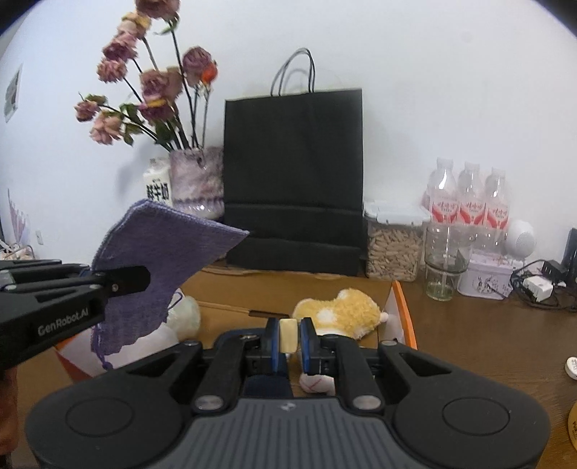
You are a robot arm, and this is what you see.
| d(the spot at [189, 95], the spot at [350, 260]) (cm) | 41.2 |
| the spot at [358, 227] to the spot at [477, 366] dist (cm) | 28.3 |
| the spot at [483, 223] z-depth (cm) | 41.8 |
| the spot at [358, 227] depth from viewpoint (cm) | 43.2 |
